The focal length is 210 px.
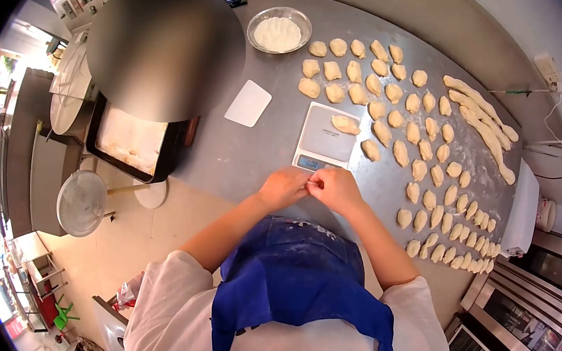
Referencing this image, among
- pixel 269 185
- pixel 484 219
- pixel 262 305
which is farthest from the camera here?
pixel 484 219

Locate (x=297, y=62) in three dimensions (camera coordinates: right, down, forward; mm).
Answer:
(45, -343, 575)

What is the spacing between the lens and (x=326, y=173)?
0.408 m

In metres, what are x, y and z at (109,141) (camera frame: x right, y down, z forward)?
(-0.603, -0.122, 0.547)

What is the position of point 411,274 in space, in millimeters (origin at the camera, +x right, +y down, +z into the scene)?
(252, 193, 321)

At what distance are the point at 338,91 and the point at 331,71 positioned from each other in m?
0.066

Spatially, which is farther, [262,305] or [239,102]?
[239,102]

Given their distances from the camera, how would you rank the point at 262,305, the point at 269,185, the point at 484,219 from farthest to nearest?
the point at 484,219 > the point at 269,185 > the point at 262,305

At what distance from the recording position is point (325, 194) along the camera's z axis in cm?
41.0

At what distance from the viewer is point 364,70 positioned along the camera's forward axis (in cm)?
55.9

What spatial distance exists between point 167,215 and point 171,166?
95.4cm

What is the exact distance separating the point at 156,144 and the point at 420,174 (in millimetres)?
796

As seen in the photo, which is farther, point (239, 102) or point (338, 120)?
point (239, 102)

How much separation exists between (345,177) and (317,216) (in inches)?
9.21

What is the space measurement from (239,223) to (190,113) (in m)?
0.373

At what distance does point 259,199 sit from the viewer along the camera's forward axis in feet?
1.470

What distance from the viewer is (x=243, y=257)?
0.413 m

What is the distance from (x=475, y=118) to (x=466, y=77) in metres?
0.185

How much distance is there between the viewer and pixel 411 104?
53.5cm

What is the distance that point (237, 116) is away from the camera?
1.909ft

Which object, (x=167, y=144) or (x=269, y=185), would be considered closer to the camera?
(x=269, y=185)

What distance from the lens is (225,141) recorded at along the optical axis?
1.941 ft

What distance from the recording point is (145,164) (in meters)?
0.545
